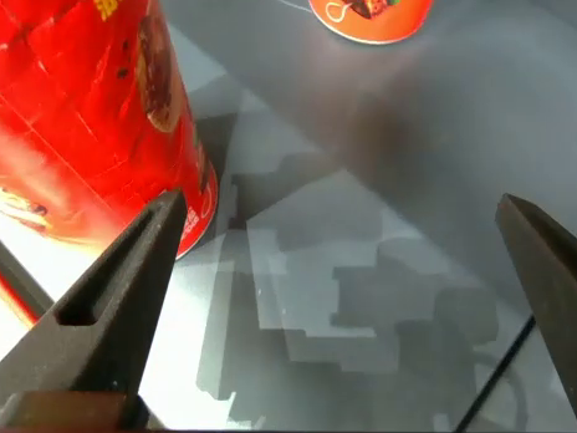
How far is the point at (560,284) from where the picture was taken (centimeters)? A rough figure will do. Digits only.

9

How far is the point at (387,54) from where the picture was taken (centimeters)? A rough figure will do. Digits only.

24

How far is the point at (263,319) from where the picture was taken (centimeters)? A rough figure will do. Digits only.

17

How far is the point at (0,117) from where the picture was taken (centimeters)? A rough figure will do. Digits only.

8

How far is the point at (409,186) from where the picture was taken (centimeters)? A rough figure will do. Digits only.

20

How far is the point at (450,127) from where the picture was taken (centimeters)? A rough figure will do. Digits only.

22

